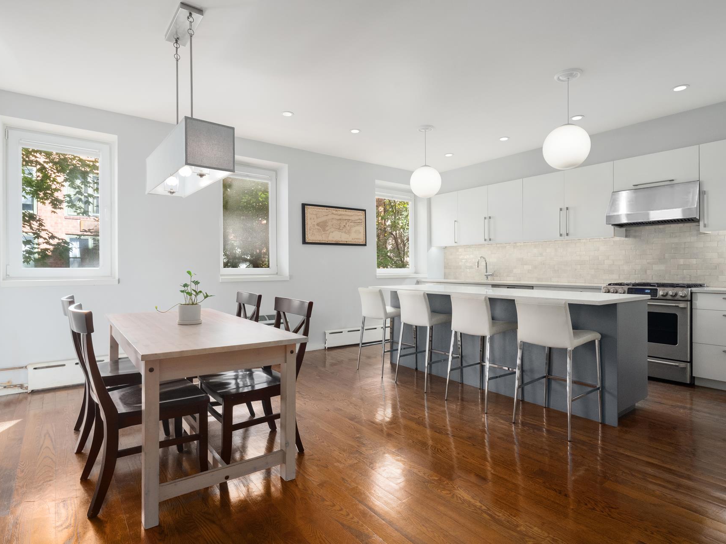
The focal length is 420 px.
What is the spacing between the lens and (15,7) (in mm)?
2535

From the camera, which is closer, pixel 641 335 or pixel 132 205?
pixel 641 335

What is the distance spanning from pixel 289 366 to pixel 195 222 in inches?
120

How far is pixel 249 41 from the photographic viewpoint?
113 inches

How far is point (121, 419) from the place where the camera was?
6.35ft

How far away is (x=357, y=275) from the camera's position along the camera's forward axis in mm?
6011

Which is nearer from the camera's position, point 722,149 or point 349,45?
point 349,45

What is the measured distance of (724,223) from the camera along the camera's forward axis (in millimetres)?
3800

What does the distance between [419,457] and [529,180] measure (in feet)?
13.5

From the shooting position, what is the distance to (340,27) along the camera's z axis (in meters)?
2.73

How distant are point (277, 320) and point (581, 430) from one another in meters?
2.22

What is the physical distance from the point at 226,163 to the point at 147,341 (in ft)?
3.51

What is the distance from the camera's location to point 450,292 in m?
3.64

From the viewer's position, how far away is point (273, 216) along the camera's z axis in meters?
5.45

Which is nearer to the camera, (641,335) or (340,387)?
(641,335)

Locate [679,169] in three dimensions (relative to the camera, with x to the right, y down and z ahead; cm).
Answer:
(313, -101, 406)

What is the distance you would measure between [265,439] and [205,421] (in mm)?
649

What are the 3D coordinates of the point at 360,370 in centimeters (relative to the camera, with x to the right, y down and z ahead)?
(-2, 105, 446)

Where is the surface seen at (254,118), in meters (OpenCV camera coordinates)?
(-1.12, -1.59, 4.36)

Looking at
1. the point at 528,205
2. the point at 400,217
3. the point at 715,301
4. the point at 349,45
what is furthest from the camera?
the point at 400,217

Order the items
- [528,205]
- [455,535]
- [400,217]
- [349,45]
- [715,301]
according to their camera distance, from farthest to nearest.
[400,217]
[528,205]
[715,301]
[349,45]
[455,535]

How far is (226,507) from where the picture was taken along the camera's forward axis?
76.6 inches

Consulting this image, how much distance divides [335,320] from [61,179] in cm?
338
